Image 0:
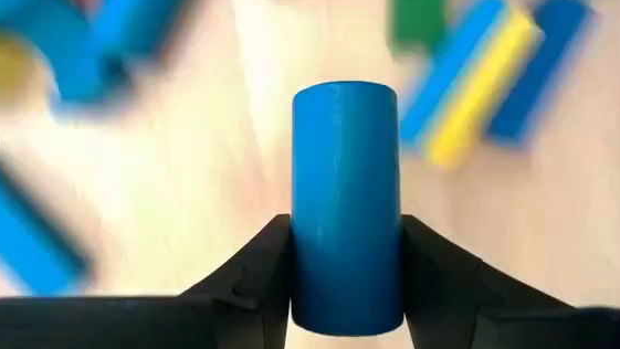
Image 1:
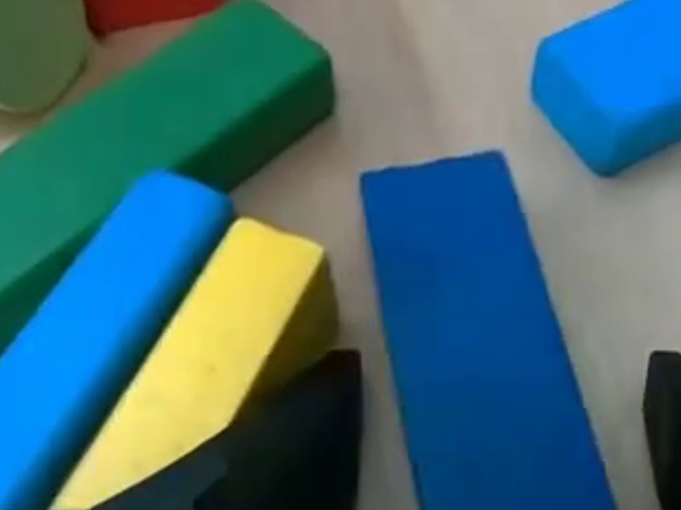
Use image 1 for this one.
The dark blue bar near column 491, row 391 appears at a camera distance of 9 cm.
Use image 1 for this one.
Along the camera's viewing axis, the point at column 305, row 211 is 13 cm out.
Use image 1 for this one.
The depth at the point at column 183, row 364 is 9 cm.
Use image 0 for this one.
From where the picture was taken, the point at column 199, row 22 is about 18 cm away.
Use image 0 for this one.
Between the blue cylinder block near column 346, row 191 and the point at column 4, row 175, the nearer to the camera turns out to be the blue cylinder block near column 346, row 191.
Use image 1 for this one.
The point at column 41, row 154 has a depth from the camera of 12 cm.
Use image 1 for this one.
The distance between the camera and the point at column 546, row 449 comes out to 9 cm.
